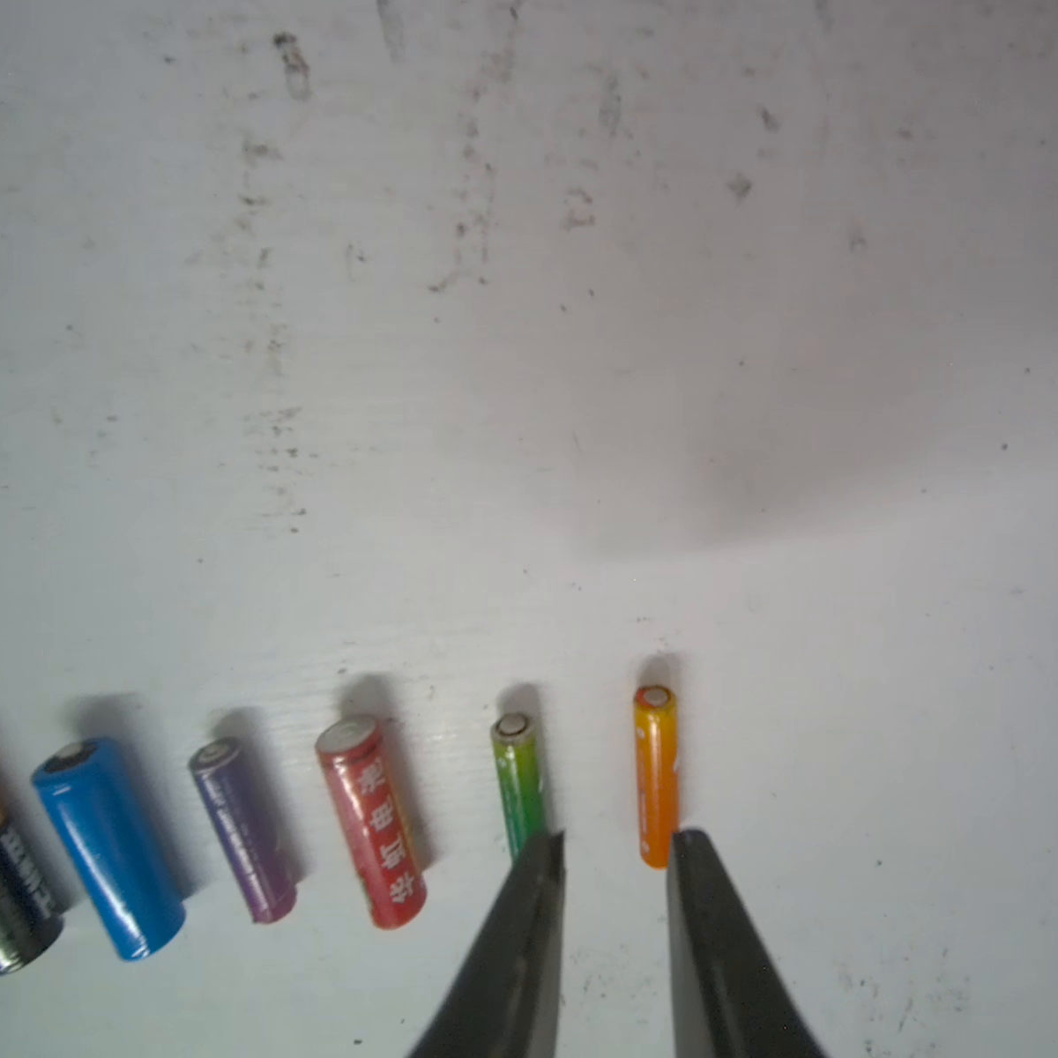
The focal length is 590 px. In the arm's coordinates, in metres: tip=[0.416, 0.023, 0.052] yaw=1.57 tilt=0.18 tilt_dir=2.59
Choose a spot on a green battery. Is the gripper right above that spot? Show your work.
Green battery: pixel (519, 778)
Going straight down, the gripper lands at: (584, 693)
Offset right in the picture ≈ -0.015 m
Offset up in the picture ≈ -0.014 m
Picture right, in the arm's axes = (cos(yaw), sin(yaw)) = (cos(1.57), sin(1.57)) = (0.001, 1.000)
Picture up, in the arm's axes = (-sin(yaw), cos(yaw)) = (-1.000, 0.001)
Move = offset right × picture right + offset up × picture up = -0.015 × (0.001, 1.000) + (-0.014) × (-1.000, 0.001) = (0.014, -0.015) m
Goal = tip + move = (0.416, 0.023) + (0.014, -0.015) = (0.430, 0.008) m
Length of the move = √(0.014² + (-0.015)²) = 0.021 m
Lined up (within 0.02 m)? 0.021 ≥ 0.02, so no
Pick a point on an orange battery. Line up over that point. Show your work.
Orange battery: pixel (656, 778)
Going straight down, the gripper lands at: (584, 693)
Offset right in the picture ≈ 0.016 m
Offset up in the picture ≈ -0.017 m
Picture right, in the arm's axes = (cos(yaw), sin(yaw)) = (cos(1.57), sin(1.57)) = (0.001, 1.000)
Picture up, in the arm's axes = (-sin(yaw), cos(yaw)) = (-1.000, 0.001)
Move = offset right × picture right + offset up × picture up = 0.016 × (0.001, 1.000) + (-0.017) × (-1.000, 0.001) = (0.017, 0.016) m
Goal = tip + move = (0.416, 0.023) + (0.017, 0.016) = (0.433, 0.039) m
Length of the move = √(0.017² + 0.016²) = 0.023 m
Lined up already (within 0.02 m)? 0.023 ≥ 0.02, so no
